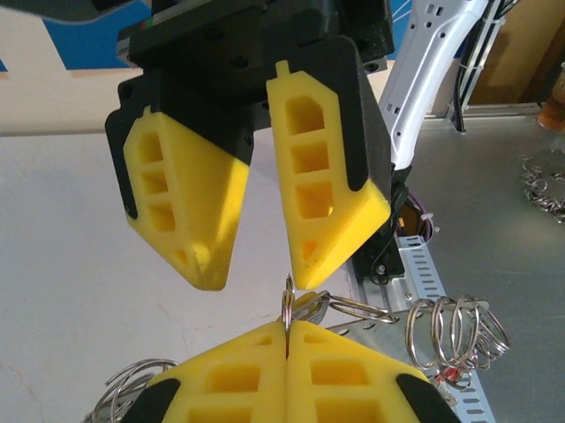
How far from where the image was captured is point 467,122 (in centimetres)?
74.7

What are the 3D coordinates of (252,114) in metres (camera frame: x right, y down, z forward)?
(-0.013, -0.042, 0.151)

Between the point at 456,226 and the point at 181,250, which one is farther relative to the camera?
the point at 456,226

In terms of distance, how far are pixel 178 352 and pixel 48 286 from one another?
22.6cm

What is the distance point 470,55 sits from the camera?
2.126 ft

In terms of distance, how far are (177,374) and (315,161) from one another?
63 millimetres

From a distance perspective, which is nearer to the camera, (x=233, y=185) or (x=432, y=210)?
(x=233, y=185)

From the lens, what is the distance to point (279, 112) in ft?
0.314

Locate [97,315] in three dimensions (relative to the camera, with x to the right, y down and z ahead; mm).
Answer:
(-250, 142, 464)

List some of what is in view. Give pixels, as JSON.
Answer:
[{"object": "small ring", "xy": [288, 308]}]

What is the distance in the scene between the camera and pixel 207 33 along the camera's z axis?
107 millimetres

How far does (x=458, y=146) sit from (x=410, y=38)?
0.389 m

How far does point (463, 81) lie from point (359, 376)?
2.495 feet

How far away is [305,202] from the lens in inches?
3.91

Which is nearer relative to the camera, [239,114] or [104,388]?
[239,114]

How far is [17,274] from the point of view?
0.509 metres

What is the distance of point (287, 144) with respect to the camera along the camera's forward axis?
0.096 meters

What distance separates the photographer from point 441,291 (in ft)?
1.575
